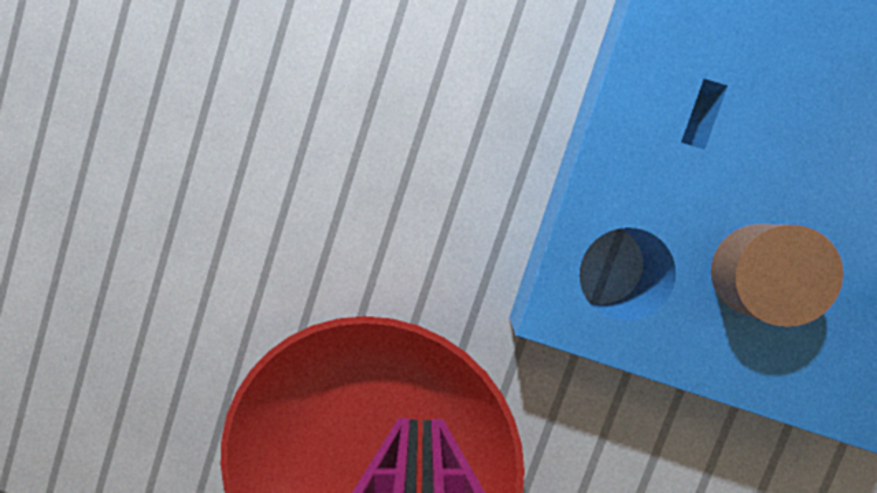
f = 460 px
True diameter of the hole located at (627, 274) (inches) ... 1.4 inches
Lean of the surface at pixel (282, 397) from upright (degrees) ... 49°
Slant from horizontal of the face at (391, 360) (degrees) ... 26°
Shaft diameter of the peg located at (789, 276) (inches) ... 1.3 inches
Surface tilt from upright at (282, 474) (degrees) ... 52°
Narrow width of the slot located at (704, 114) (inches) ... 0.4 inches
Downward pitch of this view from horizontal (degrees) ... 84°
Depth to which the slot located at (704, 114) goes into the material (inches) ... 0.6 inches
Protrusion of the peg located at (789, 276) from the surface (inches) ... 0.6 inches
